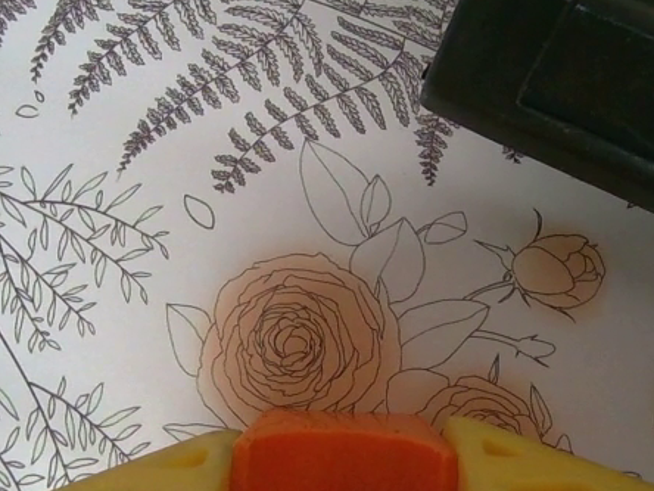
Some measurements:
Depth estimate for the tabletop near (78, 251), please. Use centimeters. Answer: ~12.4 cm
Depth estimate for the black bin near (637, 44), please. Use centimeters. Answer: ~8.5 cm
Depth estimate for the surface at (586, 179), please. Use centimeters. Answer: ~9.8 cm
